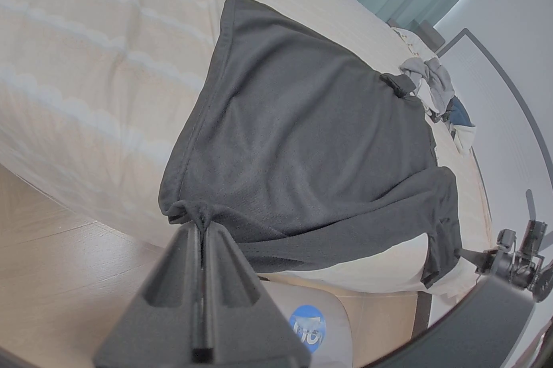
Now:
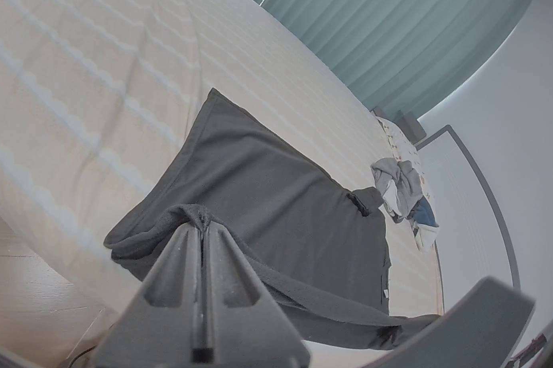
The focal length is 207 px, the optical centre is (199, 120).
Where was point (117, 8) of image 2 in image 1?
out of view
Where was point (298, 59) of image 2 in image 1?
out of view
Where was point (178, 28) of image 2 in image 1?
out of view
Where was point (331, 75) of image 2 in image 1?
out of view
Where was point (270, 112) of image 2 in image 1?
[289, 13]
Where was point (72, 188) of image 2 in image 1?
[107, 90]
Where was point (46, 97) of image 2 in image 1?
[59, 22]
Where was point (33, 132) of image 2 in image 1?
[53, 52]
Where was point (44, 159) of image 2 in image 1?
[69, 72]
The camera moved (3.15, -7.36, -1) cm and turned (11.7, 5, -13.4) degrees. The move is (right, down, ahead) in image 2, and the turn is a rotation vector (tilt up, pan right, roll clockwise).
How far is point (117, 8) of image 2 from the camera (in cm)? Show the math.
Same point in image 1: out of view, so can't triangulate
Estimated depth: about 36.7 cm
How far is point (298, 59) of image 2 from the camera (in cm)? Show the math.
Same point in image 1: out of view, so can't triangulate
Estimated depth: about 82.8 cm
